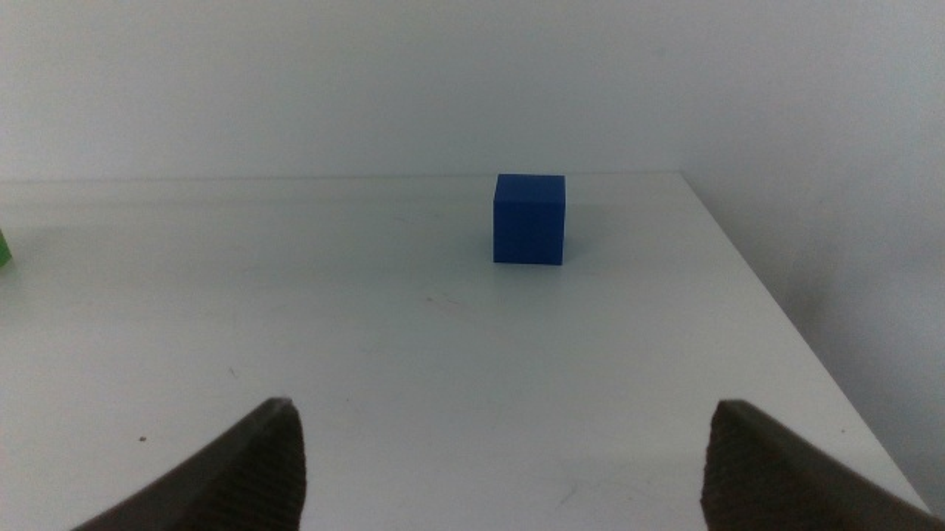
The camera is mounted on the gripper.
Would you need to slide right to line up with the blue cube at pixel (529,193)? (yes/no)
yes

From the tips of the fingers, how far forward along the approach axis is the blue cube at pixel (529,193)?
14.3 inches

